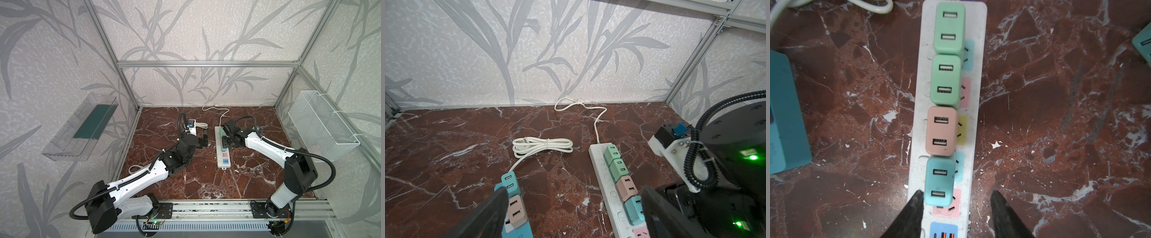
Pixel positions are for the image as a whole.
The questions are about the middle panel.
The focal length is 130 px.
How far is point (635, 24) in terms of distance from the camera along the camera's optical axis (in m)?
0.489

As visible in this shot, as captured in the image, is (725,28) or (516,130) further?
(725,28)

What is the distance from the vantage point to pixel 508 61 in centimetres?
47.3

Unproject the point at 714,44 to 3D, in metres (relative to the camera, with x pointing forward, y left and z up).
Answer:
(0.560, -0.585, 0.292)

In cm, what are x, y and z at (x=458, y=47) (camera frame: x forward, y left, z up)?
(41.6, 36.1, 20.6)

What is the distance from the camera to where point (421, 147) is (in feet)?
1.236

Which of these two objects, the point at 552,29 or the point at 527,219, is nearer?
the point at 527,219

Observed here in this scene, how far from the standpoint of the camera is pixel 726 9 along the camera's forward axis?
0.490m

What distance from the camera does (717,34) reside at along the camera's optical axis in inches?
21.26

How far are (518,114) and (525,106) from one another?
47 mm

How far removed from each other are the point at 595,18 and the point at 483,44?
37.6 centimetres

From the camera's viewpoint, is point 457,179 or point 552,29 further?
point 552,29

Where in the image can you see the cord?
[595, 131]

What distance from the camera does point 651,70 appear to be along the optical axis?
0.632 m

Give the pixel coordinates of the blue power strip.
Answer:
(521, 231)

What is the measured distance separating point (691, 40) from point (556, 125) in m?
0.667

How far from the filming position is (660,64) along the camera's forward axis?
623 millimetres

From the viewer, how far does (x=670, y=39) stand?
21.82 inches

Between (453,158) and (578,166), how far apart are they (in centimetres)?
34.7
